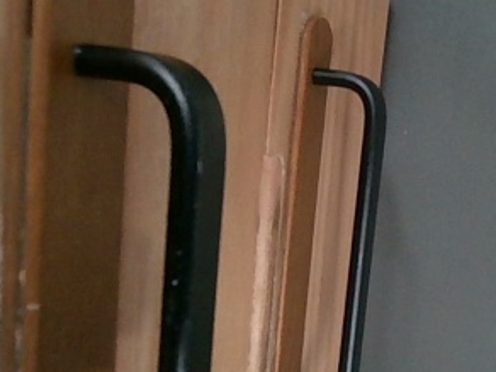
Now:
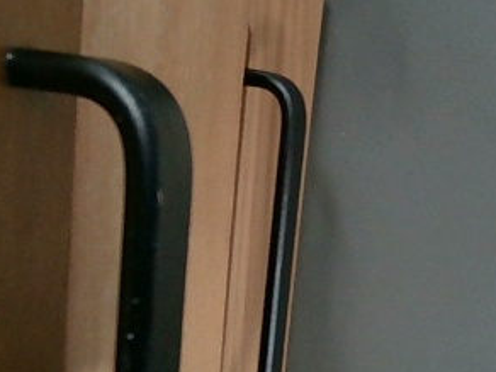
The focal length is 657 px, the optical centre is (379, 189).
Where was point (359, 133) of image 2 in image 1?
[421, 130]
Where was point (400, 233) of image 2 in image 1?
[460, 227]
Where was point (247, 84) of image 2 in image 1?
[331, 83]
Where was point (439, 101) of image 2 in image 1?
out of view
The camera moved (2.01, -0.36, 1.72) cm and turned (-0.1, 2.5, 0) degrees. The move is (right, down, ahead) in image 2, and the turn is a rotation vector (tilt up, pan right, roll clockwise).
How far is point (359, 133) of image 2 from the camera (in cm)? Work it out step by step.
Same point in image 1: (421, 130)
Lens distortion: small
Without the rotation = (421, 130) rotated by (0.1, -2.5, 0) degrees = (392, 129)
Parallax in x = 392 - 359 = 33 px
Pixels from centre = 392 - 379 = 13 px
Depth = (focal length × move right - pixels from centre × move ahead) / parallax = (657 × 2.01 - 13 × 1.72) / 33 = (1320.57 - 22.36) / 33 = 1298.21 / 33 = 39.3 cm
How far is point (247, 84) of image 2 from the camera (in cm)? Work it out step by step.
Same point in image 1: (331, 83)
Lens distortion: small
Without the rotation = (331, 83) rotated by (0.1, -2.5, 0) degrees = (302, 81)
Parallax in x = 302 - 247 = 55 px
Pixels from centre = 302 - 379 = -77 px
Depth = (focal length × move right - pixels from centre × move ahead) / parallax = (657 × 2.01 - (-77) × 1.72) / 55 = (1320.57 - (-132.44)) / 55 = 1453.01 / 55 = 26.4 cm
